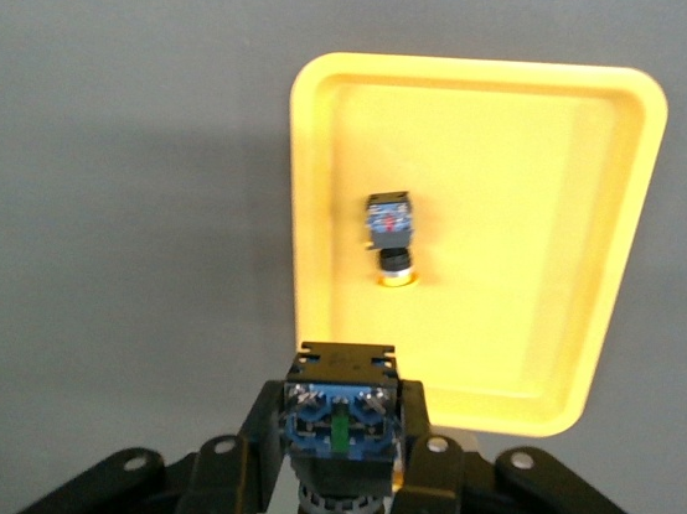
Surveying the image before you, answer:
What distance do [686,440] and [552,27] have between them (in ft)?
1.371

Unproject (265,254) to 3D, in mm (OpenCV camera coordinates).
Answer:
(-72, -3, 451)

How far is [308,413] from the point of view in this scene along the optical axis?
0.454 ft

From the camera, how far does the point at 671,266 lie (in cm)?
39.1

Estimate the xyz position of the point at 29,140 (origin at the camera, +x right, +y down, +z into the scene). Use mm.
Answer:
(-284, -106, 440)

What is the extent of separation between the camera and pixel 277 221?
1.423 feet

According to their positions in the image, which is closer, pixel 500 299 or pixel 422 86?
pixel 422 86

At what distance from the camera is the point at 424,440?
12.0 cm

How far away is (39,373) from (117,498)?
1.834 ft

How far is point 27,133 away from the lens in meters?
0.437

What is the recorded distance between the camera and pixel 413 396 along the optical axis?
14.7 cm

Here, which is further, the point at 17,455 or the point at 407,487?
the point at 17,455

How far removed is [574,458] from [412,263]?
0.933 feet

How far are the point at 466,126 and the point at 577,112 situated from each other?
8.2 cm

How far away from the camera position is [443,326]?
1.475ft

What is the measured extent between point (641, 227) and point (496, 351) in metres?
0.167

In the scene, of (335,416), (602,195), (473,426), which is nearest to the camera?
(335,416)

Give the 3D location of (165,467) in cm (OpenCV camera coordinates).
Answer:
(-4.4, 5.2, 12.0)

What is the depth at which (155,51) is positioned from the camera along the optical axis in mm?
387

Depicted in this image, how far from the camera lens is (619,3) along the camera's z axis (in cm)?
31.8

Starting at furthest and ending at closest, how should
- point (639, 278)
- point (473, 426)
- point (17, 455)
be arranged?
point (17, 455)
point (473, 426)
point (639, 278)

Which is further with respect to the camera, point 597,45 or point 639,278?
point 639,278

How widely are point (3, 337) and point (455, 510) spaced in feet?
2.008
